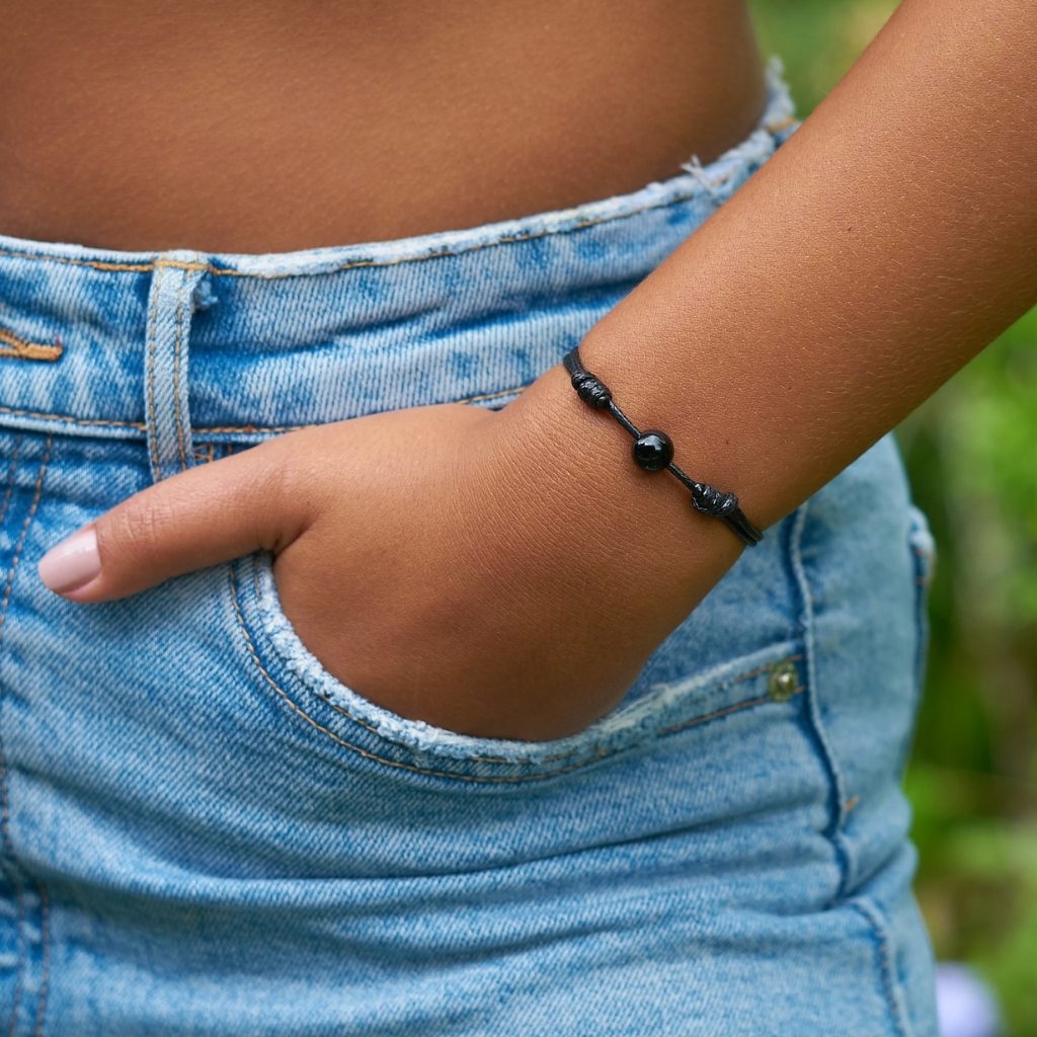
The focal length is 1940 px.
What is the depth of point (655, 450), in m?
0.419
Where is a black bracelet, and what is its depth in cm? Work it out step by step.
Location: (659, 454)
Edge pixels: (562, 360), (758, 543)
Size in the image = √((758 - 562)² + (543 - 360)²) = 268 px
Real size ≈ 5.8 cm
Distance = focal length · real size / size in the image = 1940 · 5.8 / 268 = 42.0 cm
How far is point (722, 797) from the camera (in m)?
0.473
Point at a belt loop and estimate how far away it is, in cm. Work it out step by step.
Location: (169, 359)
Edge pixels: (163, 477), (175, 249)
Size in the image = √((175 - 163)² + (477 - 249)²) = 228 px
Real size ≈ 5.2 cm
Distance = focal length · real size / size in the image = 1940 · 5.2 / 228 = 44.2 cm
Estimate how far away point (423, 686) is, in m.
0.433
